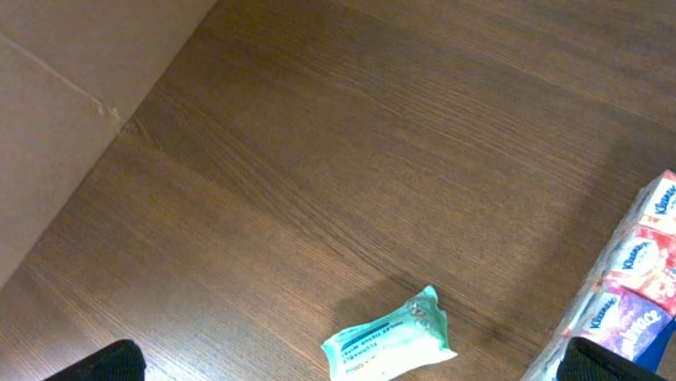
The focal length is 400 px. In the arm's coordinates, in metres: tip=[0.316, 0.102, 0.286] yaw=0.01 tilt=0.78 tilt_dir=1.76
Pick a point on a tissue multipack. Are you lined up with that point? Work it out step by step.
Tissue multipack: pixel (645, 287)
Where the gripper would land if lowered vertically: (418, 352)
Gap right in the image ≈ 0.173 m
Gap up in the image ≈ 0.047 m
Image right, in the arm's axes = (cos(yaw), sin(yaw)) = (cos(0.01), sin(0.01)) = (1.000, 0.010)
Image up, in the arm's axes = (-sin(yaw), cos(yaw)) = (-0.010, 1.000)
Move = gap right · image right + gap up · image up = 0.173 · (1.000, 0.010) + 0.047 · (-0.010, 1.000) = (0.173, 0.049) m
New position = tip + move = (0.316, 0.102) + (0.173, 0.049) = (0.489, 0.151) m
Distance to move = √(0.173² + 0.049²) = 0.180 m
Lined up (within 0.02 m)? 0.180 ≥ 0.02, so no
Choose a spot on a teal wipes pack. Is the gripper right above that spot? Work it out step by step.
Teal wipes pack: pixel (386, 347)
Where the gripper would land if lowered vertically: (418, 352)
Gap right in the image ≈ -0.028 m
Gap up in the image ≈ 0.003 m
Image right, in the arm's axes = (cos(yaw), sin(yaw)) = (cos(0.01), sin(0.01)) = (1.000, 0.010)
Image up, in the arm's axes = (-sin(yaw), cos(yaw)) = (-0.010, 1.000)
Move = gap right · image right + gap up · image up = -0.028 · (1.000, 0.010) + 0.003 · (-0.010, 1.000) = (-0.028, 0.003) m
New position = tip + move = (0.316, 0.102) + (-0.028, 0.003) = (0.288, 0.105) m
Distance to move = √((-0.028)² + 0.003²) = 0.028 m
Lined up (within 0.02 m)? 0.028 ≥ 0.02, so no
